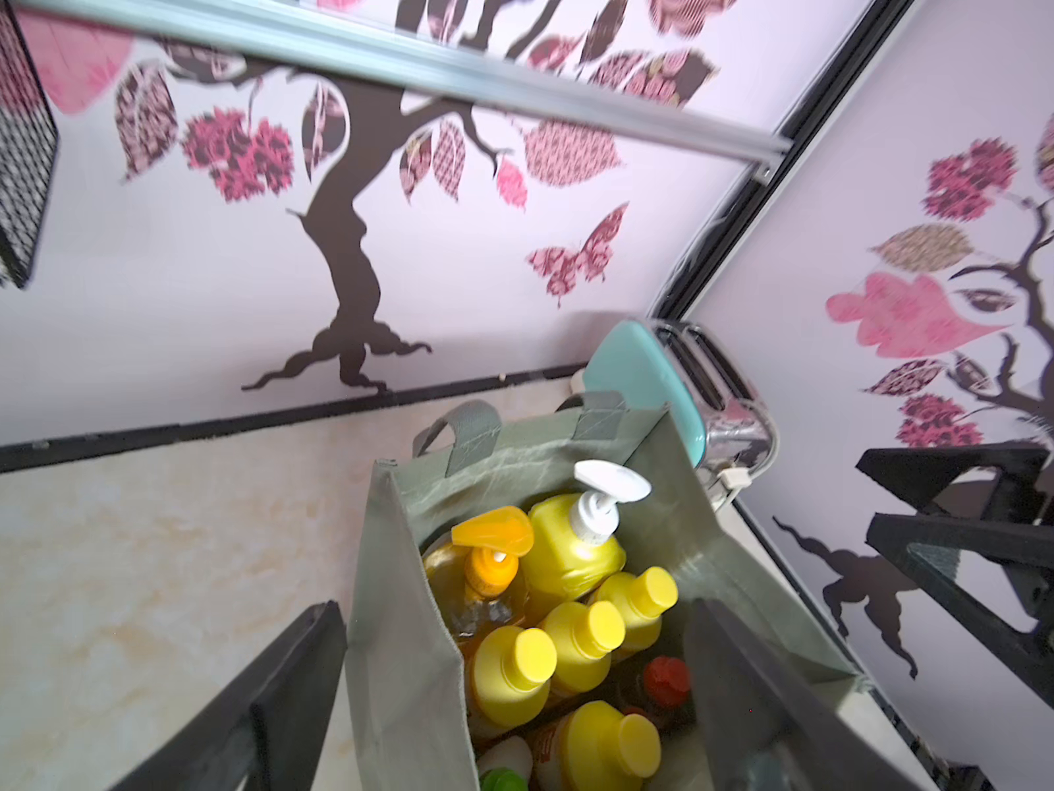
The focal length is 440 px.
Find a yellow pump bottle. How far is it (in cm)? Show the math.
Pixel: (578, 553)
Opposite edges: (551, 609), (604, 461)
Apparent size = √((604 - 551)² + (609 - 461)²) = 157 px
Physical size ≈ 12.2 cm
Depth = focal length · physical size / apparent size = 440 · 12.2 / 157 = 34.2 cm
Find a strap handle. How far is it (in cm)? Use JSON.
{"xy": [600, 405], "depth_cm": 34.2}
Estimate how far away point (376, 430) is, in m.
0.608
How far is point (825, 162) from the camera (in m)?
0.659
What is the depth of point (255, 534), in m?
0.473
